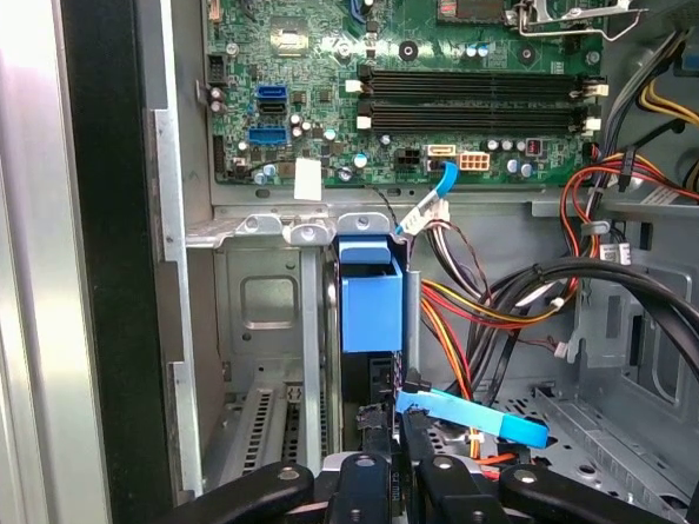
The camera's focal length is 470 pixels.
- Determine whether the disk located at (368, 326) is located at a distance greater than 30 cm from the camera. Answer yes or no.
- No
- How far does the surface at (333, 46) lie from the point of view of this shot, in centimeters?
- The camera is 28.9 cm from the surface at (333, 46).
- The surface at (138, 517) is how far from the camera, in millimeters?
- 151 mm.
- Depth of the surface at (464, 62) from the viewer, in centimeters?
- Estimated at 29.5 cm.
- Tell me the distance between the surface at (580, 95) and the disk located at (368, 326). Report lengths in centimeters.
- Roughly 23.1 cm in a straight line.
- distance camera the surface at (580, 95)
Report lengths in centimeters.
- Around 29.4 cm.
